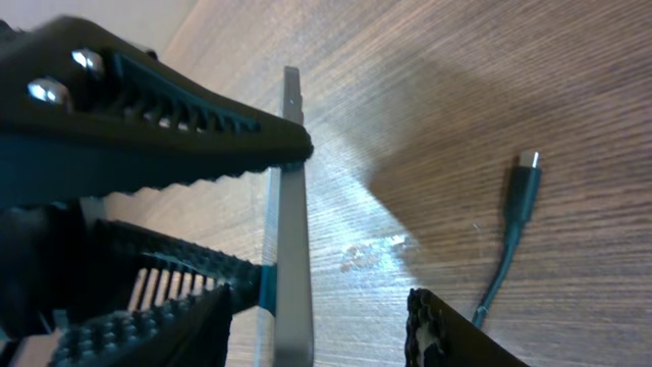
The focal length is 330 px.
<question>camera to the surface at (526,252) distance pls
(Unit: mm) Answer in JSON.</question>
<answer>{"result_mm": 141}</answer>
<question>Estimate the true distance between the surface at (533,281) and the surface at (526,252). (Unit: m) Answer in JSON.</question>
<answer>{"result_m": 0.012}</answer>
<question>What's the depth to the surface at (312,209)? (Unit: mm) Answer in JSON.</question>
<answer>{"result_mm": 244}</answer>
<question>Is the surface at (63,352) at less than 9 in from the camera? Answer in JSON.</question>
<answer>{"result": true}</answer>
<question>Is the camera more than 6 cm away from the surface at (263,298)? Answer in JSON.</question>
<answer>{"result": true}</answer>
